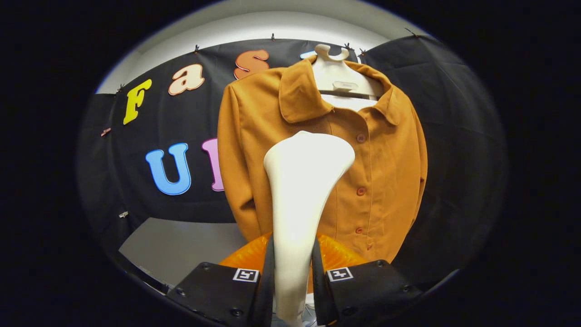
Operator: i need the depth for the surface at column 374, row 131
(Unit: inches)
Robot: ~8.8 inches
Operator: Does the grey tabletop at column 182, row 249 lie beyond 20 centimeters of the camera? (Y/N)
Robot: Y
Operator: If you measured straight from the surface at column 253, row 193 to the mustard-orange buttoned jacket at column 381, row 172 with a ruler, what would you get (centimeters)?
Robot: ~22.7 centimeters
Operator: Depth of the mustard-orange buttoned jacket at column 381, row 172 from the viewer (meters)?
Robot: ~0.239 meters
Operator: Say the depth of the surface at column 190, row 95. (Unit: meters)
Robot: ~0.555 meters
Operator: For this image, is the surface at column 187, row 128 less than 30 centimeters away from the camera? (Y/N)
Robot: N
